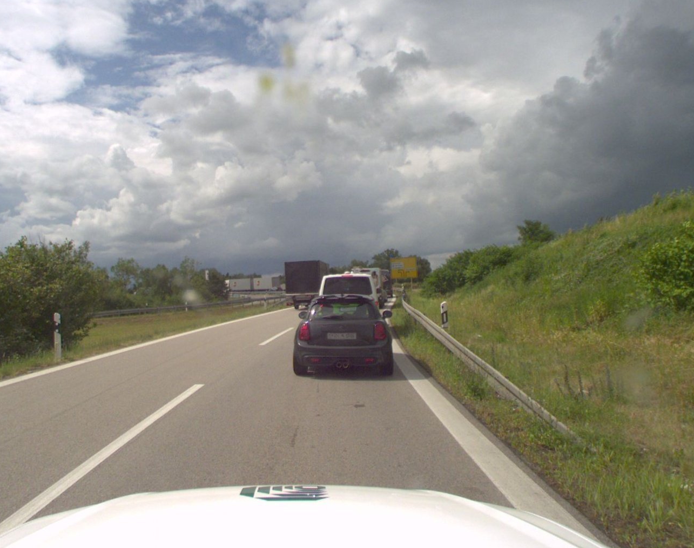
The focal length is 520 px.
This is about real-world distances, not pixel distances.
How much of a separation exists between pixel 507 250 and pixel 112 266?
52.9 metres

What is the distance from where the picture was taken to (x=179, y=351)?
12.8 metres

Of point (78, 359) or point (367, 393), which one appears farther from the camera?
point (78, 359)

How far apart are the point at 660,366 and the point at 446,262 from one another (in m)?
53.1

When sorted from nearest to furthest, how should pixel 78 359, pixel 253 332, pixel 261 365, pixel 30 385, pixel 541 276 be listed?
pixel 30 385
pixel 261 365
pixel 78 359
pixel 253 332
pixel 541 276

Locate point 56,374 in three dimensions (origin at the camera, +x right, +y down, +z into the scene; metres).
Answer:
(-5.58, 1.91, 9.30)

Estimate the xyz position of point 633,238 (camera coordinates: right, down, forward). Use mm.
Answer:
(10402, -1262, 21240)

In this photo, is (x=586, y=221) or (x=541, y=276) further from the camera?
(x=586, y=221)

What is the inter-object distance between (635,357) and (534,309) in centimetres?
1113

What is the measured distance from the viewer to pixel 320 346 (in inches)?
346

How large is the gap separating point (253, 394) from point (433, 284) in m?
55.1

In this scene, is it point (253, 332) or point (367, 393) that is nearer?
point (367, 393)

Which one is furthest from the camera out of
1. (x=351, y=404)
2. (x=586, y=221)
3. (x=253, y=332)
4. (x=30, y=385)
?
(x=586, y=221)

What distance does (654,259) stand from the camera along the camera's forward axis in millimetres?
15169

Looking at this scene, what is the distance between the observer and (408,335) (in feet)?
50.9

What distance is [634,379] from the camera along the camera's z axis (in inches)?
331

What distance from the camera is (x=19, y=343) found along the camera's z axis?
1473 centimetres

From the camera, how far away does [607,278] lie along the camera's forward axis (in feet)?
56.7

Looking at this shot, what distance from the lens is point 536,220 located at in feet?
223

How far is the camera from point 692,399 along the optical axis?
23.5ft

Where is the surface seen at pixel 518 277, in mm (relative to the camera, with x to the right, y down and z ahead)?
(9140, 234, 30474)

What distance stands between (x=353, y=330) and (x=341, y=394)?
140 cm

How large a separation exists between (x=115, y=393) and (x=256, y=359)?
403 centimetres
